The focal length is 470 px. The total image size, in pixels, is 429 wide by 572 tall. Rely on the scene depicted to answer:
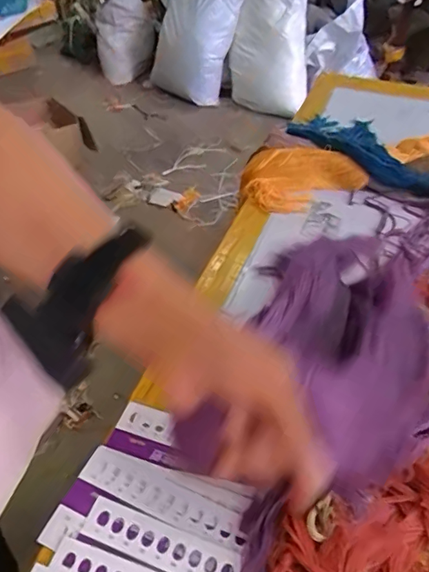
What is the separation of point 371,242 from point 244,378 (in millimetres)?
359

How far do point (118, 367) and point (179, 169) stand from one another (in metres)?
1.26

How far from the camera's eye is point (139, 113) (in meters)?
2.68

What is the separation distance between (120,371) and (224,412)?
100.5 centimetres

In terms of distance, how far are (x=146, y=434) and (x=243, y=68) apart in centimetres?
260.5

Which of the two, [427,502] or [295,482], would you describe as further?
[427,502]

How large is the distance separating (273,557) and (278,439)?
149 millimetres

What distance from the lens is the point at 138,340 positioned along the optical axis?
29.2 centimetres

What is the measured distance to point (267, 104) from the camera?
261.1 cm

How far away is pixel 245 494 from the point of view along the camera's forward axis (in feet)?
1.32

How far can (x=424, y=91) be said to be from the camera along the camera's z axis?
3.506ft

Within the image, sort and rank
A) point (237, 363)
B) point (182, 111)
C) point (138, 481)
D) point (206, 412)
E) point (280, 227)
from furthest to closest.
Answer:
1. point (182, 111)
2. point (280, 227)
3. point (138, 481)
4. point (206, 412)
5. point (237, 363)

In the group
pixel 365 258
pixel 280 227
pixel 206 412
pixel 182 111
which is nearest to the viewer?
pixel 206 412

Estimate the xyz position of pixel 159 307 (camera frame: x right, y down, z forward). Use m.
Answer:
(-0.032, 0.013, 0.277)

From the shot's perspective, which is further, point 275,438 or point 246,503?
point 246,503

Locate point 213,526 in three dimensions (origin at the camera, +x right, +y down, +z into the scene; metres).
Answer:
(-0.001, 0.196, 0.388)

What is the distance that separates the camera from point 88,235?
11.97 inches

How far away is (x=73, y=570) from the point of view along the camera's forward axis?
36.4 centimetres

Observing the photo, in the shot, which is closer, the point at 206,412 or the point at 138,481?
the point at 206,412

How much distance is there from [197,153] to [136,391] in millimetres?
2051

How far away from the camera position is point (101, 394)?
125.0 centimetres

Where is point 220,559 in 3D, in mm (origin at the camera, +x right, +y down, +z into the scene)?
(5, 213, 370)

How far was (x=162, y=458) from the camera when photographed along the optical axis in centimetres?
42.7
